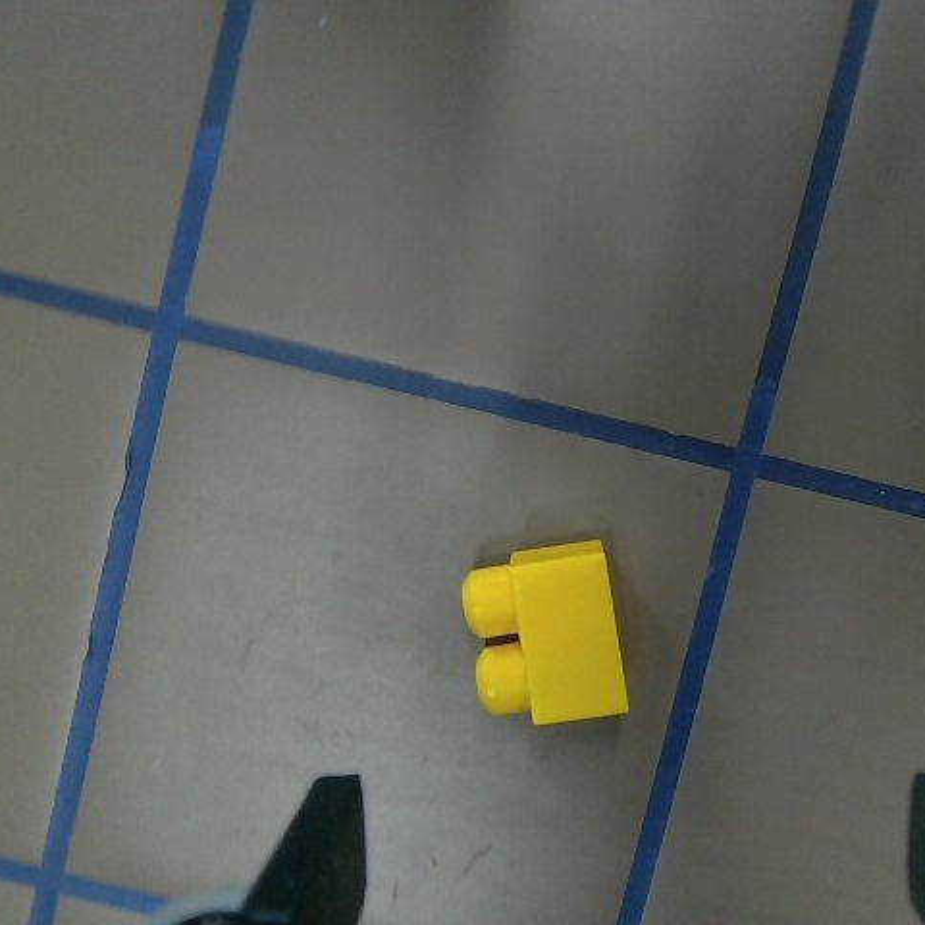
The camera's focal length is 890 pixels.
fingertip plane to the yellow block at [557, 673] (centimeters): 17.6
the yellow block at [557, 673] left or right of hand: left
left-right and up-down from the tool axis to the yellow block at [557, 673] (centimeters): 2.0 to the left / 4.1 down
